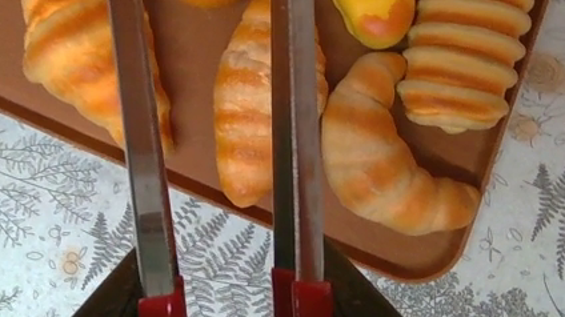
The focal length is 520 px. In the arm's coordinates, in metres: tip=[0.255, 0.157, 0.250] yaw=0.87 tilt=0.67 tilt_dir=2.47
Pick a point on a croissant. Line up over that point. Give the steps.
Croissant: at (252, 95)
Going straight down, the gripper lands at: (236, 217)
Offset right in the picture ≈ 0.011 m
Offset up in the picture ≈ 0.068 m
Picture right, in the arm's axes = (cos(yaw), sin(yaw)) = (cos(0.87), sin(0.87)) = (0.645, 0.764)
Picture up, in the arm's axes = (-sin(yaw), cos(yaw)) = (-0.764, 0.645)
Move = offset right · picture right + offset up · picture up = 0.011 · (0.645, 0.764) + 0.068 · (-0.764, 0.645) = (-0.045, 0.052) m
New position = tip + move = (0.255, 0.157) + (-0.045, 0.052) = (0.210, 0.209) m
Length of the move = √((-0.045)² + 0.052²) = 0.069 m
Lined up already (within 0.02 m)? 0.069 ≥ 0.02, so no
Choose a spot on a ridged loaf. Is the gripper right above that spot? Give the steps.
Ridged loaf: at (465, 13)
Going straight down, the gripper lands at: (236, 217)
Offset right in the picture ≈ 0.138 m
Offset up in the picture ≈ 0.116 m
Picture right, in the arm's axes = (cos(yaw), sin(yaw)) = (cos(0.87), sin(0.87)) = (0.645, 0.764)
Picture up, in the arm's axes = (-sin(yaw), cos(yaw)) = (-0.764, 0.645)
Move = offset right · picture right + offset up · picture up = 0.138 · (0.645, 0.764) + 0.116 · (-0.764, 0.645) = (0.000, 0.180) m
New position = tip + move = (0.255, 0.157) + (0.000, 0.180) = (0.255, 0.337) m
Length of the move = √(0.000² + 0.180²) = 0.180 m
Lined up (within 0.02 m)? 0.180 ≥ 0.02, so no
